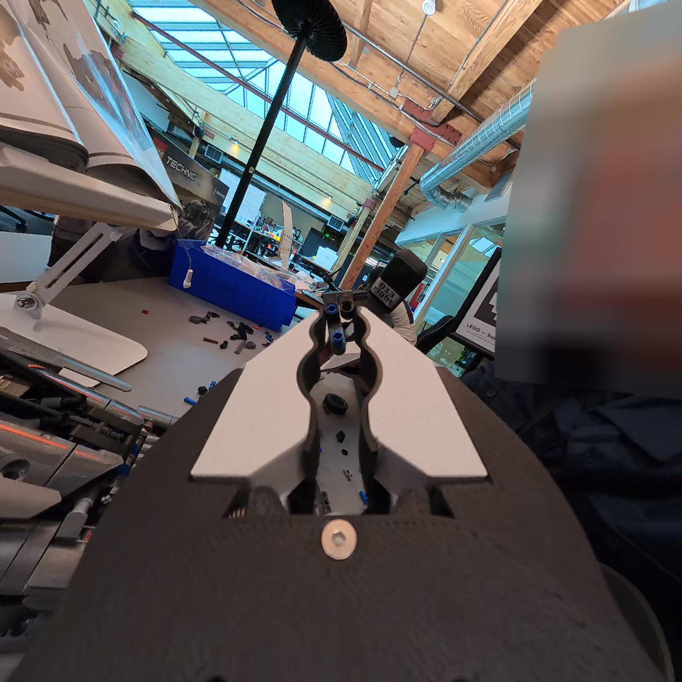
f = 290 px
| range to the spot at [98, 355] | 315 millimetres |
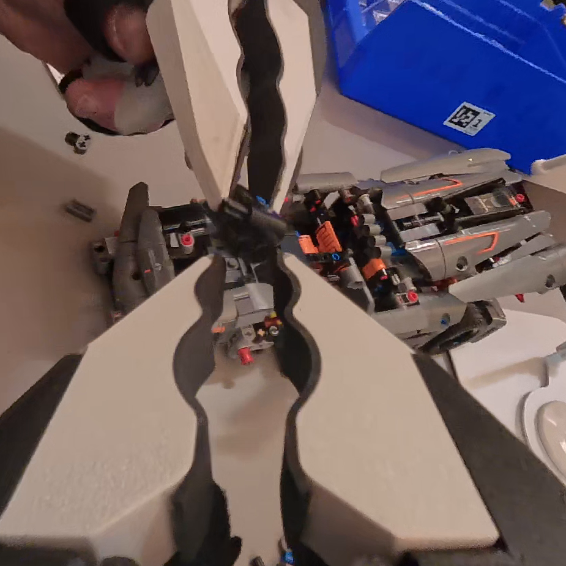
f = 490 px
| range to the spot at [57, 396] | 80 millimetres |
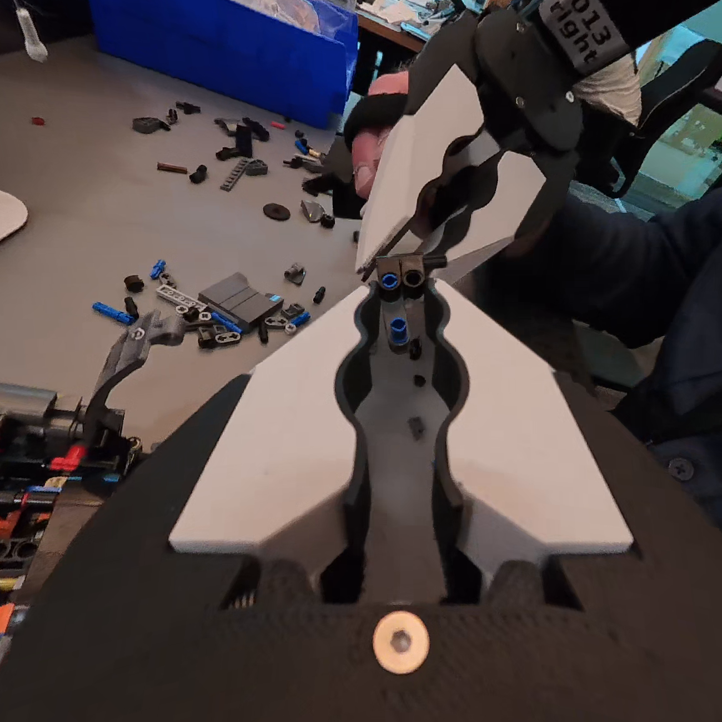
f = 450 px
| range to the spot at [21, 421] | 185 millimetres |
